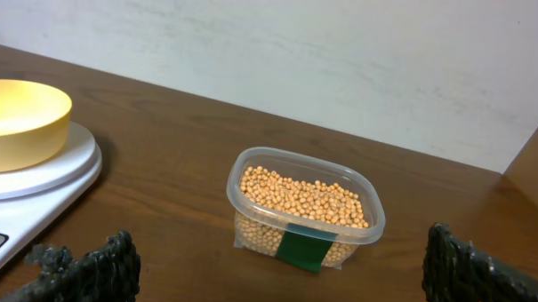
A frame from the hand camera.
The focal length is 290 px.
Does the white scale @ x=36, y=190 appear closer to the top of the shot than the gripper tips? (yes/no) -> Yes.
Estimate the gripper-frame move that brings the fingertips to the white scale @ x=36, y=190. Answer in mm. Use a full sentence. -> In the gripper's frame, the offset from the fingertips to the white scale @ x=36, y=190 is 219 mm to the left, 64 mm down and 151 mm forward.
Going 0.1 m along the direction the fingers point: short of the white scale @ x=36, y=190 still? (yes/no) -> yes
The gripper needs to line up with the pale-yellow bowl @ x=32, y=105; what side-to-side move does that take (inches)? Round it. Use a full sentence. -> Taken left-right from the claw, the pale-yellow bowl @ x=32, y=105 is located 10 in to the left.
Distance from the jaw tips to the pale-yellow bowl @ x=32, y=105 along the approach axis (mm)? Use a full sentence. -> Counting only the direction the gripper points, the pale-yellow bowl @ x=32, y=105 is ahead of the jaw tips by 233 mm.
